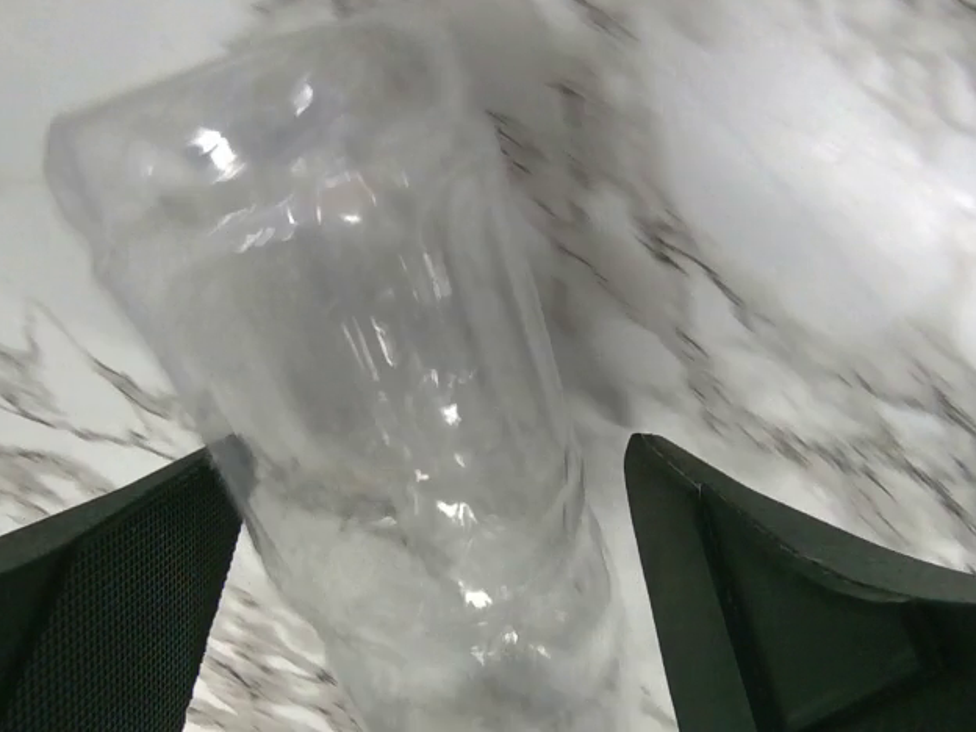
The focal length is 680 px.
Where does the bottle sit laterally compared with the fingertips (inches)? Round it.
Answer:
left: 1in
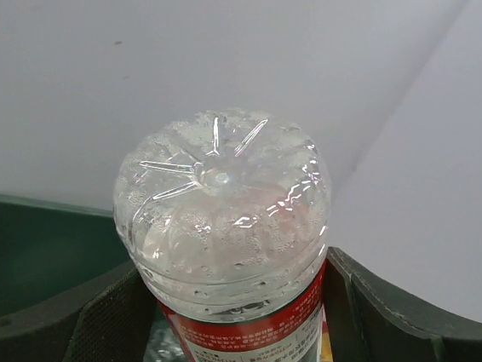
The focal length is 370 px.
Where does the dark green bin at column 5, row 250 sit laterally compared with the fingertips (inches)? Round it.
Answer:
left: 9in
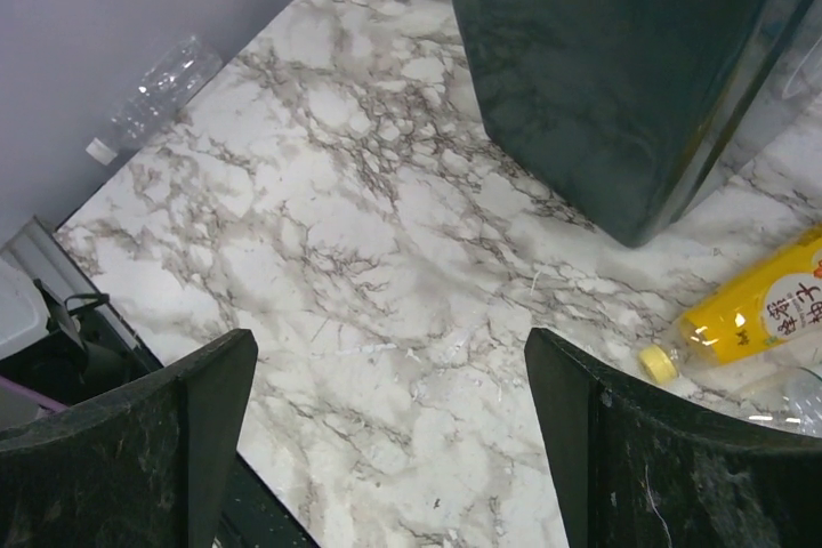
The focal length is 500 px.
Where does the yellow bottle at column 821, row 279 sit laterally compared with the fingertips (inches)? Round it.
Answer:
right: 12in
